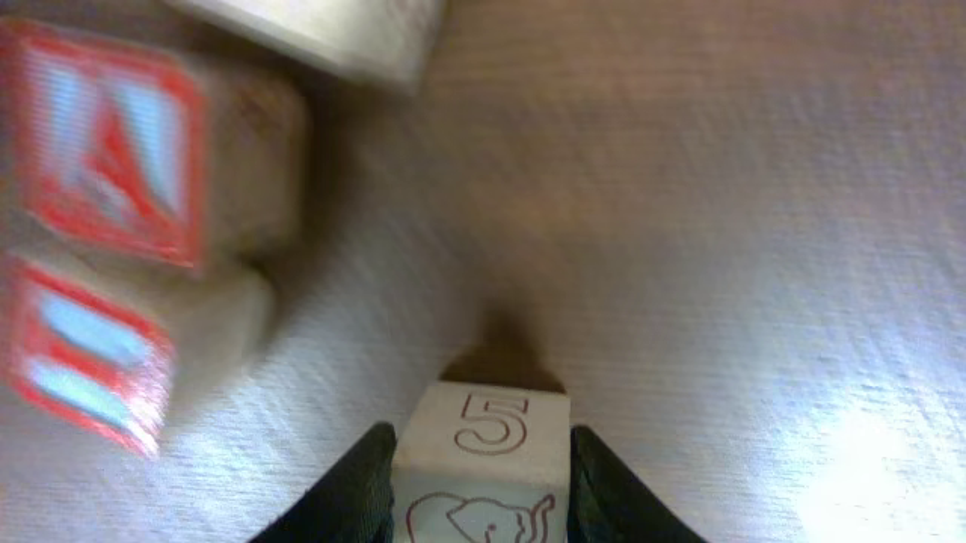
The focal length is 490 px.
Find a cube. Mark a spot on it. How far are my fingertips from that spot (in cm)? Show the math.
Where the fingertips would meet: pixel (477, 449), depth ~ 9.5 cm
Cube: pixel (480, 460), depth ~ 7.7 cm
Ahead = object depth - fingertip depth = 7.7 - 9.5 = -1.8 cm
Right of the fingertips ~ 0.1 cm
Down from the fingertips ~ -0.5 cm
Distance = sqrt(ahead**2 + right**2 + down**2) = sqrt((-1.8)**2 + 0.1**2 + (-0.5)**2) = 1.9 cm
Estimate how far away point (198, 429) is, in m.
0.127
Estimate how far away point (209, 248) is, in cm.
8.3
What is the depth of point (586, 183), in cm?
9.4
